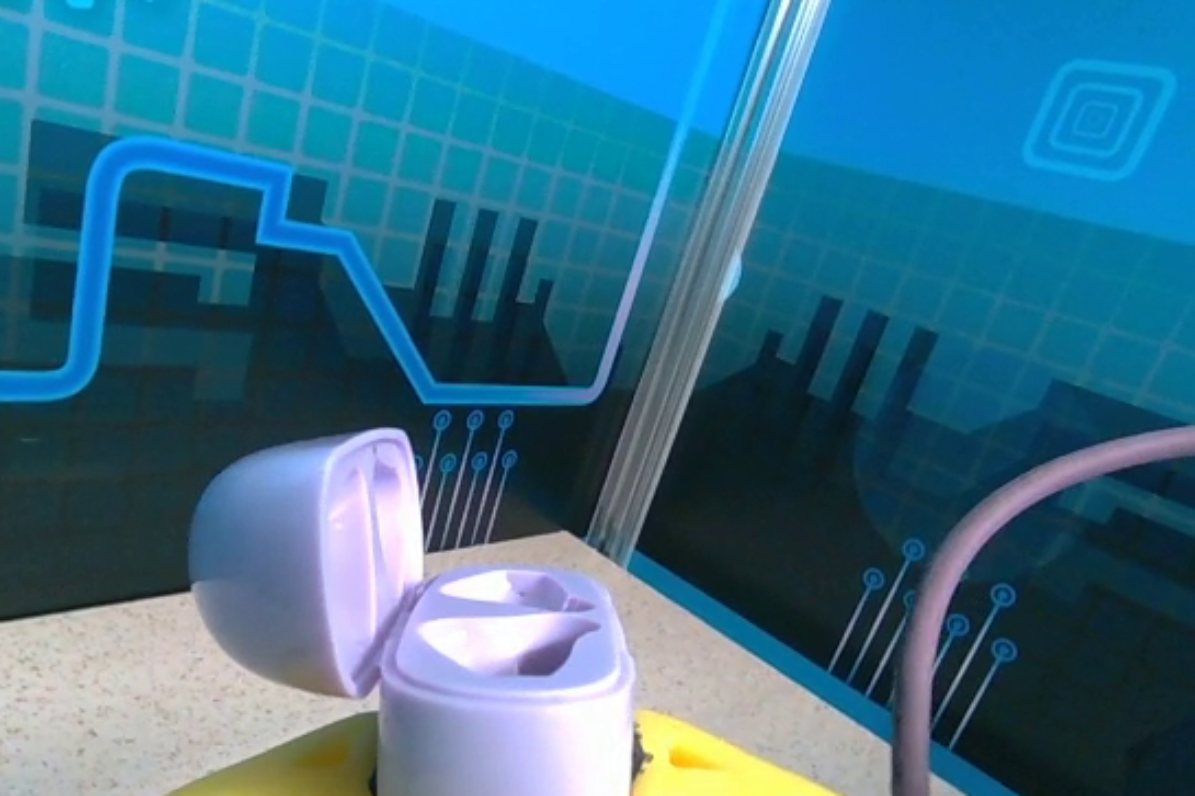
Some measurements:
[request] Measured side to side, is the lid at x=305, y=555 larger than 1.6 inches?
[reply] no
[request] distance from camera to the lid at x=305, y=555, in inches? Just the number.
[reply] 3.1
